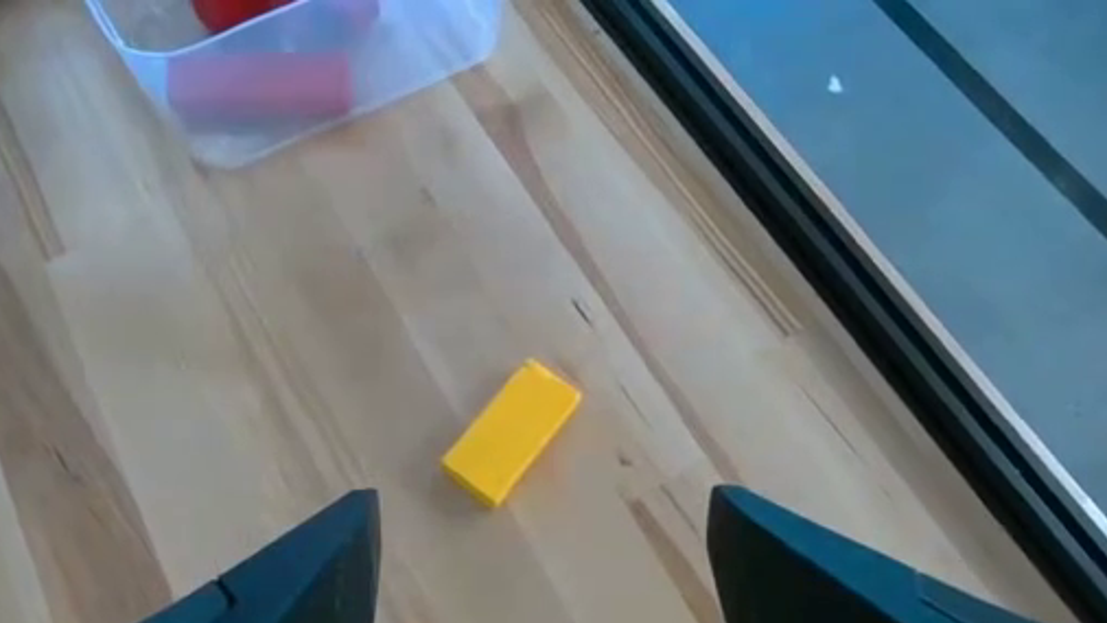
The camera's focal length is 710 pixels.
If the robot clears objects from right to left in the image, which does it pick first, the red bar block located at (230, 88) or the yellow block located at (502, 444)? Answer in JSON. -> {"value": "the yellow block"}
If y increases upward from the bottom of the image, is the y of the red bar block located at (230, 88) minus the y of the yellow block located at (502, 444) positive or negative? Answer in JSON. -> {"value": "positive"}
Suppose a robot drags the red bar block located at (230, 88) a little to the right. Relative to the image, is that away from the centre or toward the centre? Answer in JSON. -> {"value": "toward the centre"}
